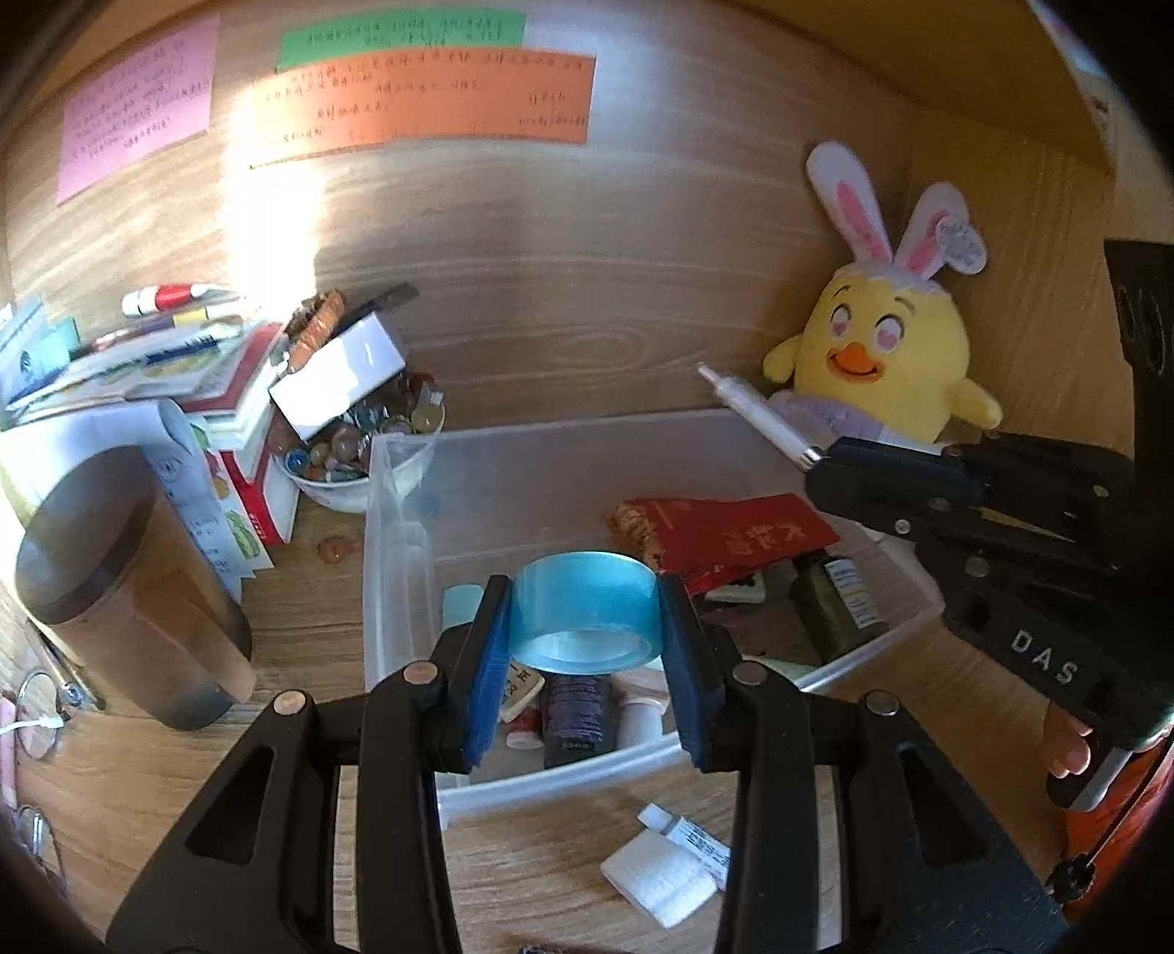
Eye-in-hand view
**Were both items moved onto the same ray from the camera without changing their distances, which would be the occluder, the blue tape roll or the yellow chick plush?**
the blue tape roll

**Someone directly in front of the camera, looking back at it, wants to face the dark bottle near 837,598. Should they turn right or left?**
left

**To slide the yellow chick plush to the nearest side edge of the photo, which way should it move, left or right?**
right

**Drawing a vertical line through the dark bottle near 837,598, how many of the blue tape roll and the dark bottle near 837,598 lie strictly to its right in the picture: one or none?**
none

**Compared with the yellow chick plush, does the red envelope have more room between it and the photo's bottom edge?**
no

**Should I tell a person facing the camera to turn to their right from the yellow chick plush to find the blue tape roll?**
yes

